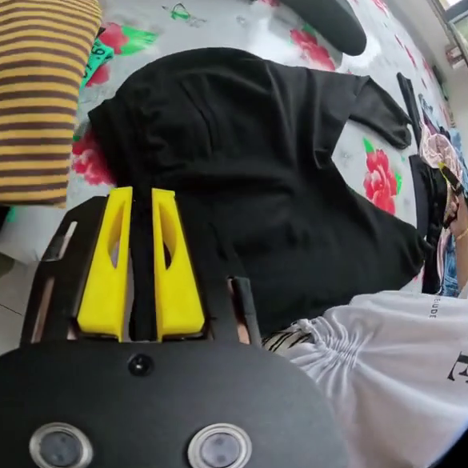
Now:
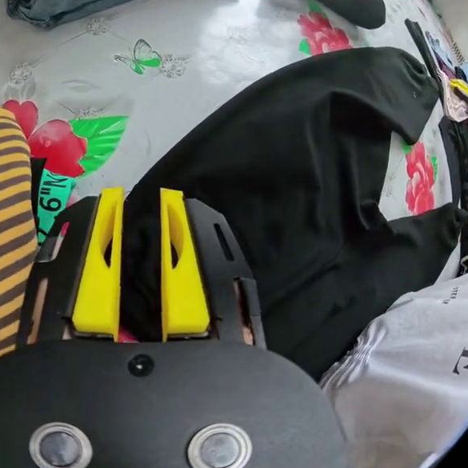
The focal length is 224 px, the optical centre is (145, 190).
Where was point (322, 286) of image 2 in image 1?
[279, 196]
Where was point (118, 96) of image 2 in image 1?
[157, 24]
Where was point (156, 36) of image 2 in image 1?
[190, 5]
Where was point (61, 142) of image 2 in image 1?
[112, 33]
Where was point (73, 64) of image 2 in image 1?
[134, 1]
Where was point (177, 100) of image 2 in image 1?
[192, 38]
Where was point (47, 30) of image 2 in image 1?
out of view
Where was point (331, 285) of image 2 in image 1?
[288, 201]
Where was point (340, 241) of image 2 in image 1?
[297, 170]
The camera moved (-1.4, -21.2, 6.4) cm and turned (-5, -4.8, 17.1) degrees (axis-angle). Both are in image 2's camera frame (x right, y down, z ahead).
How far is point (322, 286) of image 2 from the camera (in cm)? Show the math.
In image 1: (279, 196)
Lens distortion: too large to triangulate
Depth ~ 23.0 cm
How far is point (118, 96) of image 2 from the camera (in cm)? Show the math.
In image 1: (157, 24)
Lens distortion: too large to triangulate
Depth ~ 24.8 cm
